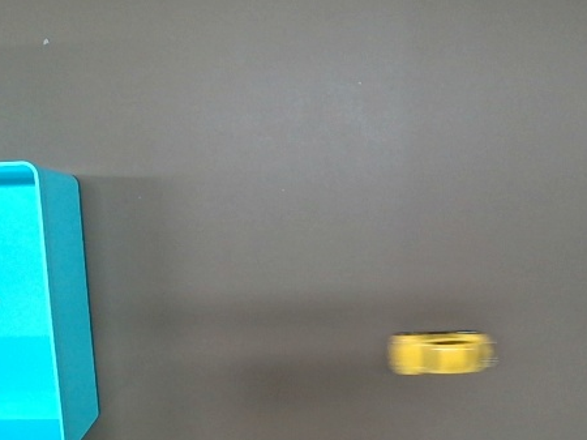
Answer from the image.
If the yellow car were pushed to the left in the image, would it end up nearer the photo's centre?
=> yes
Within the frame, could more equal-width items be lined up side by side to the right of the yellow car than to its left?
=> no
